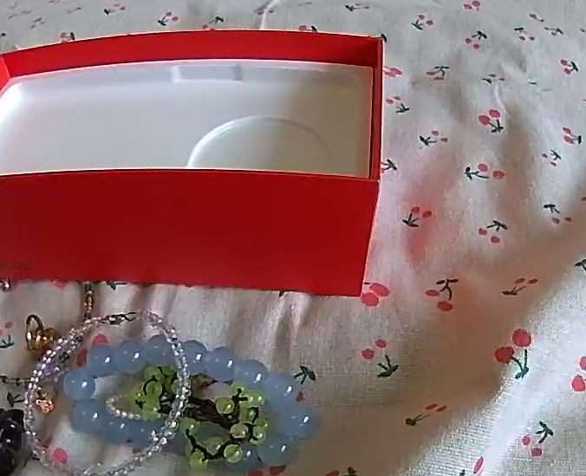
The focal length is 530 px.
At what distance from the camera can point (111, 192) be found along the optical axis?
16.5 cm

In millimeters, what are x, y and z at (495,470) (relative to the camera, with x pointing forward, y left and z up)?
(149, -65, -72)

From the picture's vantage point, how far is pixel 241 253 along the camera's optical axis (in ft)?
0.595

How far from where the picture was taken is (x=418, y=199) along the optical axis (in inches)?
8.95

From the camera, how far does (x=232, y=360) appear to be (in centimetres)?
17.5

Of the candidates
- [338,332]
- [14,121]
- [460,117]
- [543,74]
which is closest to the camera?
[338,332]

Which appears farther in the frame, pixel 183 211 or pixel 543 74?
pixel 543 74

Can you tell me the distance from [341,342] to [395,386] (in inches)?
0.95

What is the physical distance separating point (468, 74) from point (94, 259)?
21.5cm

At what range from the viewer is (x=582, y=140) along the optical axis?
0.830 feet

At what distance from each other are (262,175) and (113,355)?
0.267 ft

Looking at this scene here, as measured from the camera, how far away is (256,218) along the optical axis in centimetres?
16.8

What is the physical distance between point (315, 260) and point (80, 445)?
0.332ft

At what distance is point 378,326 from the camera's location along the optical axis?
7.17 inches

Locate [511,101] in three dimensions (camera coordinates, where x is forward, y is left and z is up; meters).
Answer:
(0.265, -0.113, 0.079)

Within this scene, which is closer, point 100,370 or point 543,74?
point 100,370

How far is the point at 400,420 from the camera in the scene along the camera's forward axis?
0.154 metres

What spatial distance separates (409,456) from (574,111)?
0.733ft

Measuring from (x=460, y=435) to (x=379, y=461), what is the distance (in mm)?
25

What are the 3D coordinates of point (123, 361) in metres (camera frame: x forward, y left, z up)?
(0.175, 0.059, -0.040)

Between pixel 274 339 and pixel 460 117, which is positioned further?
pixel 460 117

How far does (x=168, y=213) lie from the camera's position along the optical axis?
0.170m

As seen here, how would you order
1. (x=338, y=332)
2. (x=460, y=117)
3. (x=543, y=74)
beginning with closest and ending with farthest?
(x=338, y=332), (x=460, y=117), (x=543, y=74)
